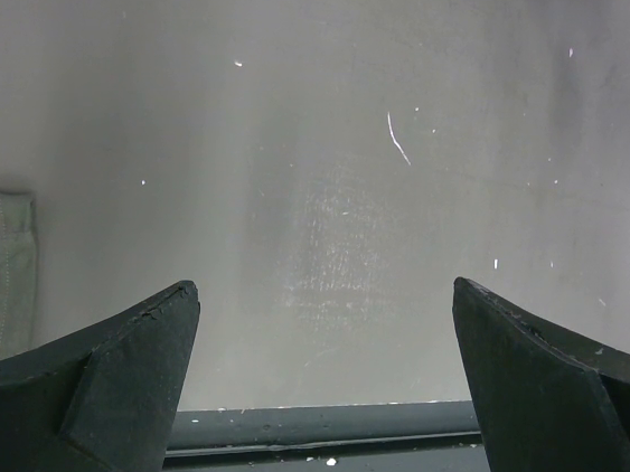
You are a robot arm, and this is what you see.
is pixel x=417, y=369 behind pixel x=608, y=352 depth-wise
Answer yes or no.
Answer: Yes
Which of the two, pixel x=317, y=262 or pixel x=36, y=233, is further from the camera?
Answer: pixel x=317, y=262
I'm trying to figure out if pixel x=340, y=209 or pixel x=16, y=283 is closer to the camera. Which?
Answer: pixel x=16, y=283
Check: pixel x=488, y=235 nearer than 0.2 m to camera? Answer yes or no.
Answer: No
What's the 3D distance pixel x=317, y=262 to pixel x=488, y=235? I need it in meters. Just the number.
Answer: 0.15
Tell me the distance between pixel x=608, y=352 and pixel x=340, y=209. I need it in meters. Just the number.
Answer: 0.23
